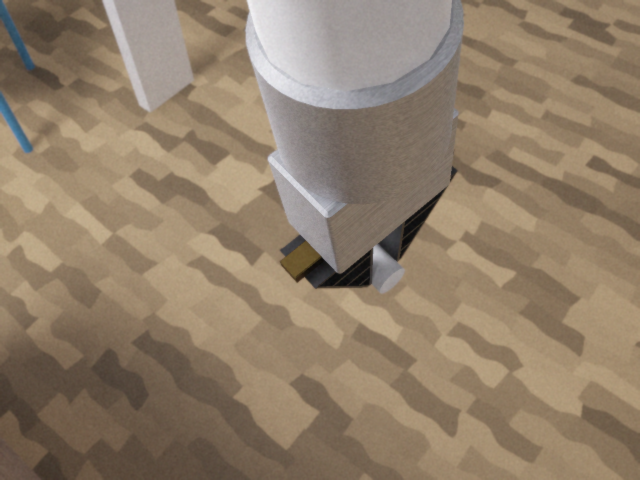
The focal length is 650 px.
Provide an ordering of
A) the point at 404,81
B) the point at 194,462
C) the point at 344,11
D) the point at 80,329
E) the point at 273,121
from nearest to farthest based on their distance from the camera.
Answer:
the point at 344,11 < the point at 404,81 < the point at 273,121 < the point at 194,462 < the point at 80,329

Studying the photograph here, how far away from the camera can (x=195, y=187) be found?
5.858 ft

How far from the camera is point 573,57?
2.040 metres

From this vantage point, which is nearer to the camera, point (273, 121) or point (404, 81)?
point (404, 81)

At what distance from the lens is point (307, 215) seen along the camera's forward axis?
0.241 metres

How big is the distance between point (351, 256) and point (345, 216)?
1.32 inches

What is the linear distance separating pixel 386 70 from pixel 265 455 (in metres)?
1.292

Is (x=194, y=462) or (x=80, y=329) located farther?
(x=80, y=329)

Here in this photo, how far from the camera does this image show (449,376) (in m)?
1.439

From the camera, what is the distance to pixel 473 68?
79.82 inches

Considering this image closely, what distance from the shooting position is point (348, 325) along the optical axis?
1.521 m

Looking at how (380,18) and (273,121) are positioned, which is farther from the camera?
(273,121)

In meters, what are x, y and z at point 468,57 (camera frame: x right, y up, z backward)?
(0.472, 0.580, -2.059)

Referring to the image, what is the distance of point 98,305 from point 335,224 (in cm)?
146.5

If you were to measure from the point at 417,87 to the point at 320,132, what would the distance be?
0.030 meters

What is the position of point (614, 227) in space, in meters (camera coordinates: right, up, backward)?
(0.752, 0.032, -1.656)

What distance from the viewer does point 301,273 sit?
0.268 m

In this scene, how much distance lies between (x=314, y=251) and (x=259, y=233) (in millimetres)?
1423

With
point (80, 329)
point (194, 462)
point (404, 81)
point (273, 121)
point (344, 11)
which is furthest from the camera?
point (80, 329)

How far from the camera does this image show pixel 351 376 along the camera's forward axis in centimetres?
144.7

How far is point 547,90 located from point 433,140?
192.1 centimetres

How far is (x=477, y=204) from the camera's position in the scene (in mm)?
1715

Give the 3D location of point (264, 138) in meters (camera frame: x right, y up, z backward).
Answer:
(-0.161, 0.295, -1.885)
